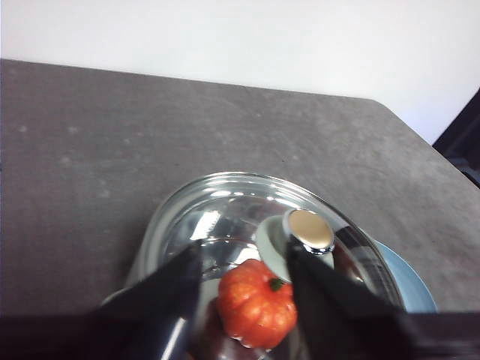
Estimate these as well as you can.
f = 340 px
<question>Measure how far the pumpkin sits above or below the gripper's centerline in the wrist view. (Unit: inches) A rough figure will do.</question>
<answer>6 inches down</answer>
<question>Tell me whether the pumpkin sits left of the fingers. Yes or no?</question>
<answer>no</answer>
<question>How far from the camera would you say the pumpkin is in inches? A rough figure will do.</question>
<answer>around 12 inches</answer>
